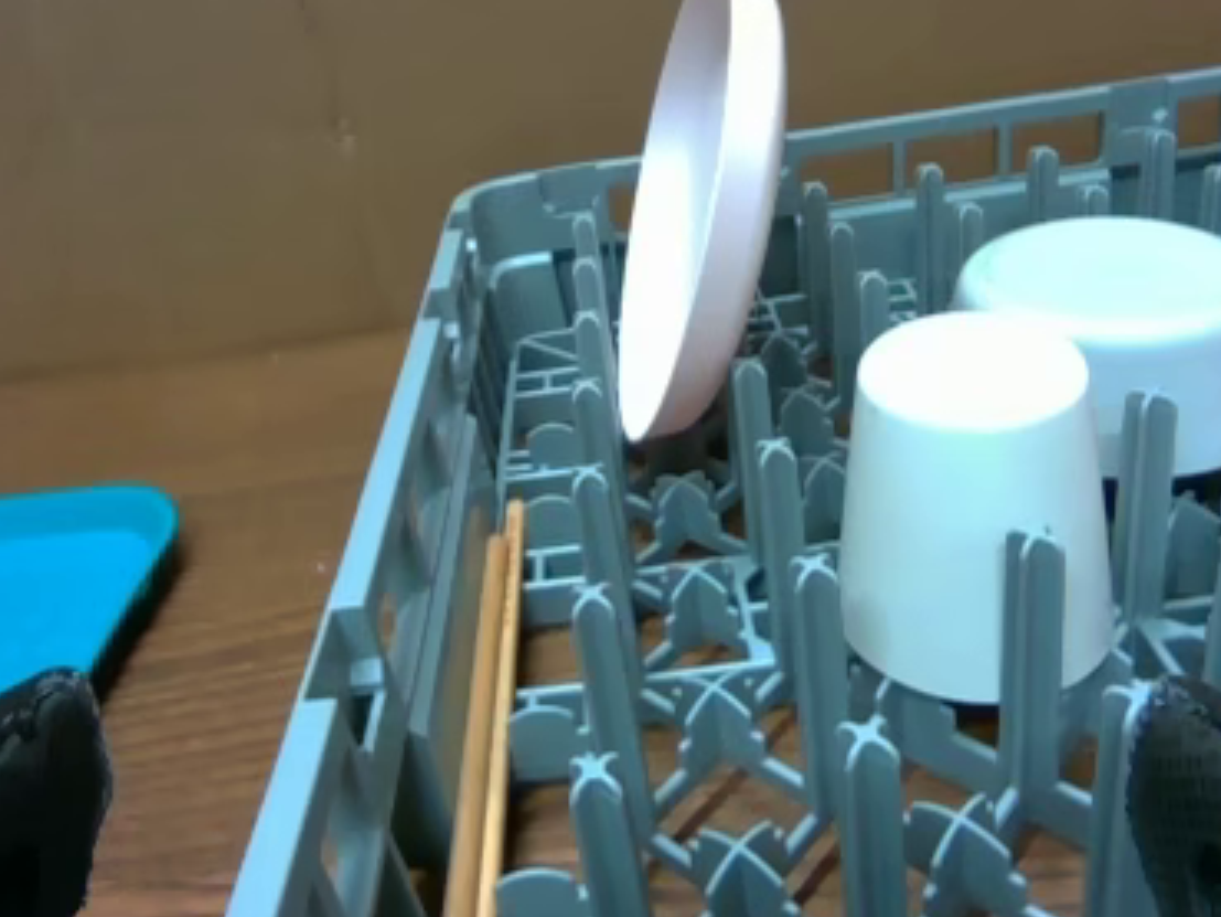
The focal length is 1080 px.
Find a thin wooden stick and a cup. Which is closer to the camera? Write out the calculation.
Thin wooden stick: at (471, 799), depth ≈ 28.0 cm
Cup: at (971, 422), depth ≈ 25.4 cm
Comparison: 25.4 < 28.0
Closer: cup
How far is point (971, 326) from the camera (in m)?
0.29
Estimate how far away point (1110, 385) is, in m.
0.33
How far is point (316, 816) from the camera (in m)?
0.20
